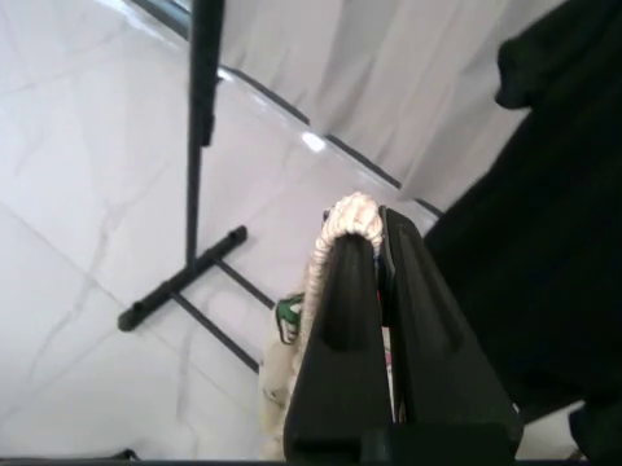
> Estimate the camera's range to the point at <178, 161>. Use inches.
Approximately 51.5 inches
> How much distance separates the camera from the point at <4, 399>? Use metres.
Approximately 0.846 metres
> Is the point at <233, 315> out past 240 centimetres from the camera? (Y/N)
N
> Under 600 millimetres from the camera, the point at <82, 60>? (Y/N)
N
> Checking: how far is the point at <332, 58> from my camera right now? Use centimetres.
Approximately 133.8 centimetres
